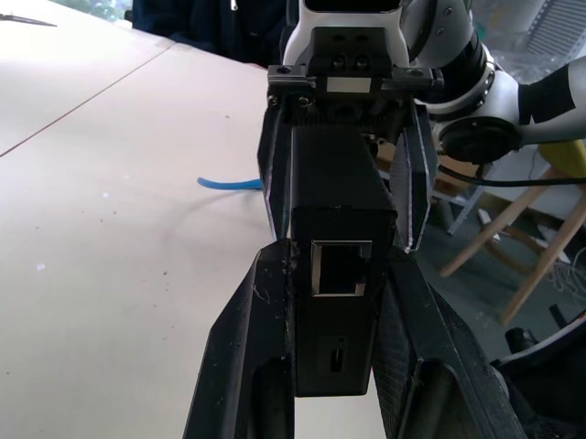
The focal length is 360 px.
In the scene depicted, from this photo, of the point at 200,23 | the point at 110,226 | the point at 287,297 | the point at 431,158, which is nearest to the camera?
the point at 287,297

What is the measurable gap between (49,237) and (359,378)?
0.252 meters

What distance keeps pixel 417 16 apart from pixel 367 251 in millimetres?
204

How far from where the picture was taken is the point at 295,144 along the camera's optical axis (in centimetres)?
11.0

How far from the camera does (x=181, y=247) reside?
283mm

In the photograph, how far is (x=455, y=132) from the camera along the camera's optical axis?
0.978 ft

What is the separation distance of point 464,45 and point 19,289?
1.090ft

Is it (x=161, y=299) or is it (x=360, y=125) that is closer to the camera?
(x=360, y=125)

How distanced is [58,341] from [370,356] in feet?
0.639

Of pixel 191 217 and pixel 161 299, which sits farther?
pixel 191 217

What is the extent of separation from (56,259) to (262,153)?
0.191 meters

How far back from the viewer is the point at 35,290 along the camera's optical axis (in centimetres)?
22.2

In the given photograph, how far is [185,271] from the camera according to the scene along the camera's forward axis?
0.266 m

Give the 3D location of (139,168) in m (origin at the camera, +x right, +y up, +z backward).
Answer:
(-0.145, 0.052, -0.341)

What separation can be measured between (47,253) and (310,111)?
0.215 metres

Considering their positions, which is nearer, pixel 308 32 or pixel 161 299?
pixel 308 32

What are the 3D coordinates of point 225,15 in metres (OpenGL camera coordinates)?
(-0.144, 0.461, -0.781)

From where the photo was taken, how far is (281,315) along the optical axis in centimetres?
6.7

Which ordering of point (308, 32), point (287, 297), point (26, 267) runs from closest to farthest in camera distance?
1. point (287, 297)
2. point (308, 32)
3. point (26, 267)

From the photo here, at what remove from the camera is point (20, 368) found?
0.613 feet

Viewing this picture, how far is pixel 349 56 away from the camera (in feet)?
0.446

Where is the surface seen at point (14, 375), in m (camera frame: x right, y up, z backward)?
(-0.144, -0.079, -0.184)

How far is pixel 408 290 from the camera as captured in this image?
2.94 inches
